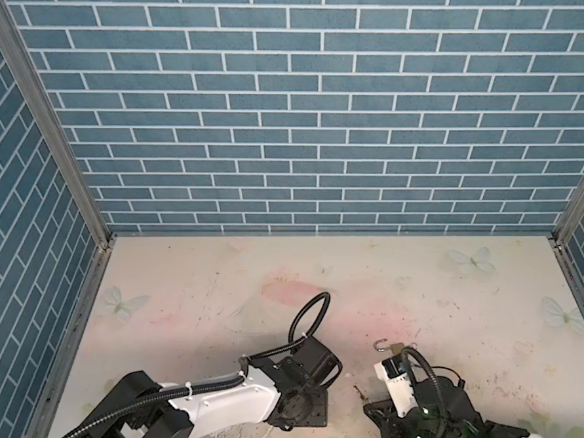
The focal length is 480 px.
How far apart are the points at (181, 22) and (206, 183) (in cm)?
36.5
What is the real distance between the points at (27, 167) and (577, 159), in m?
1.178
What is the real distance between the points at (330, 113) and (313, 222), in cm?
31.1
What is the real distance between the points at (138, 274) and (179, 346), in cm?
23.9
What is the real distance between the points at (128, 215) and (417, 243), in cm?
74.1
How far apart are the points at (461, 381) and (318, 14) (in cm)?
67.3
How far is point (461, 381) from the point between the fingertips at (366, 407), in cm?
19.2
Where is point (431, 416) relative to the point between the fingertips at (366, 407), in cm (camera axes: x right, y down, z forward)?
7.0, -3.7, -18.6
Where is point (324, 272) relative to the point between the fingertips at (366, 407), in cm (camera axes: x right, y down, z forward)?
-6.6, -24.0, 32.0
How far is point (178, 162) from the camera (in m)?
1.102
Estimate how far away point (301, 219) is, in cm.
123.7
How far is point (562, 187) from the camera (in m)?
1.169
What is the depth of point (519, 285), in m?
1.148
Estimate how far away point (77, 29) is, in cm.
88.2
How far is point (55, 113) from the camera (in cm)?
100.3
